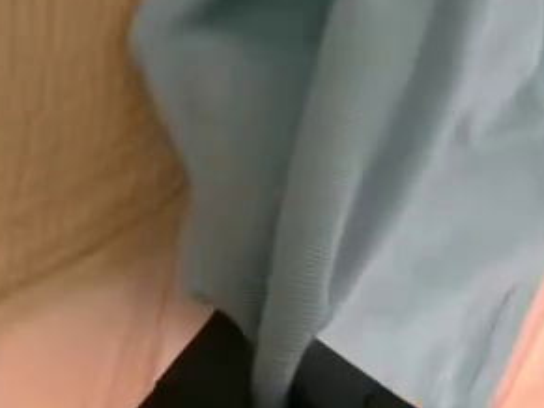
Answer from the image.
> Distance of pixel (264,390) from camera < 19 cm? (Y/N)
Y
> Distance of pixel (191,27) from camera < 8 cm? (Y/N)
N
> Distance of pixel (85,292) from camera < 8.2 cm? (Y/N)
N
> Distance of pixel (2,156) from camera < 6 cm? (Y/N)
N
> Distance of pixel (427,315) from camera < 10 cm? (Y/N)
N
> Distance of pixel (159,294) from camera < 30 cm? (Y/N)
Y
